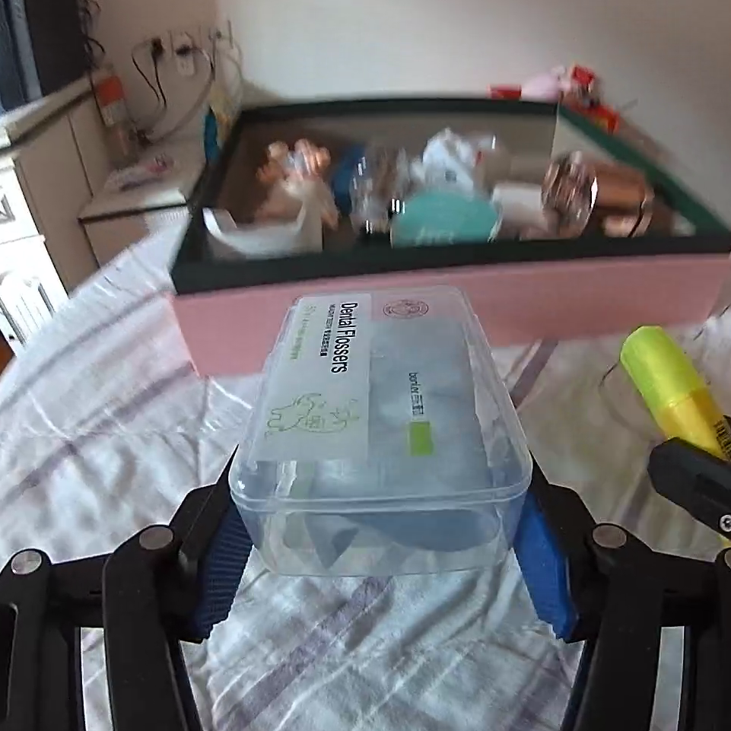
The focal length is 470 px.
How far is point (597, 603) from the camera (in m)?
0.062
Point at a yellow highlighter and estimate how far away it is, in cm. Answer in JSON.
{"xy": [685, 412], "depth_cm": 12.1}
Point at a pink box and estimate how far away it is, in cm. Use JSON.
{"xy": [592, 295], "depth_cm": 20.0}
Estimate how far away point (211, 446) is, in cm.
17.6
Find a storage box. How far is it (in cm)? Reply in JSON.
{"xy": [381, 456], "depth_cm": 9.4}
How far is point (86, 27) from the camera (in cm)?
93.0
